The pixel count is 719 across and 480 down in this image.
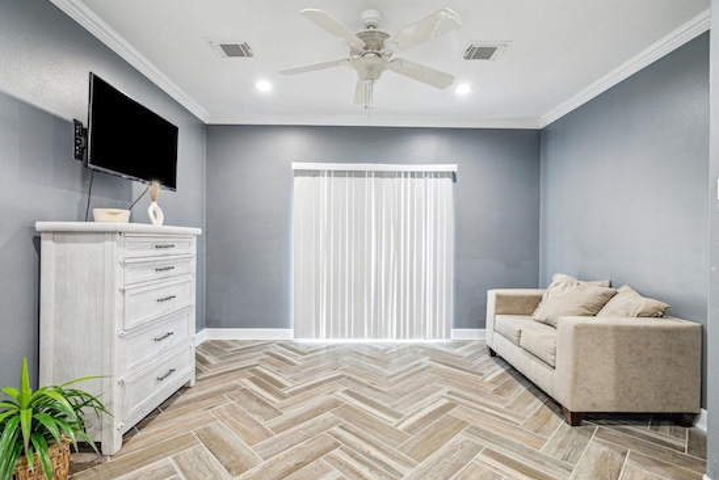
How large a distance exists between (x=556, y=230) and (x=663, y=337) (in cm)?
181

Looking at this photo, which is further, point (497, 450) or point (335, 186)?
point (335, 186)

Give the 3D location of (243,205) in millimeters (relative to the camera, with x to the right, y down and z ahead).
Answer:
(-1375, -405, 3962)

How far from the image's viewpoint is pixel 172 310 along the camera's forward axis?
2.33m

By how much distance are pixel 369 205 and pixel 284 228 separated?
3.45 ft

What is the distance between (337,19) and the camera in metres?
2.20

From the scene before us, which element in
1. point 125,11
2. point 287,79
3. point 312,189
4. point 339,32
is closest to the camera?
point 339,32

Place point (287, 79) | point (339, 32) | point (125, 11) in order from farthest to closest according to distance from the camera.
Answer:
1. point (287, 79)
2. point (125, 11)
3. point (339, 32)

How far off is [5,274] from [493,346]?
363 cm

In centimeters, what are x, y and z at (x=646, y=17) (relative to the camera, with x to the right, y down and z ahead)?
(182, -141, 217)

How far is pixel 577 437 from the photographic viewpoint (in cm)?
202

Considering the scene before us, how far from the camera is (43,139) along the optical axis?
1.88 m

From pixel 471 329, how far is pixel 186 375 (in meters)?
3.05

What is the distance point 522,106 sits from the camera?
3647 mm

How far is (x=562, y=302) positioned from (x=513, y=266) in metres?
1.22

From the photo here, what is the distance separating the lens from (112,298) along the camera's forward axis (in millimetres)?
1760

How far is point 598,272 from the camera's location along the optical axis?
307 cm

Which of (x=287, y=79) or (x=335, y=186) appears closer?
(x=287, y=79)

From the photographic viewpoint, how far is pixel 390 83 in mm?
3105

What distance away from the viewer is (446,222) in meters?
3.99

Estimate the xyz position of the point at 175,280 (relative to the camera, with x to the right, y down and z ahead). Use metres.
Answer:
(-1.32, 0.29, 2.37)

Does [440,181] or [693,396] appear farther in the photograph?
[440,181]

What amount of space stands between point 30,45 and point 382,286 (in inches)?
133
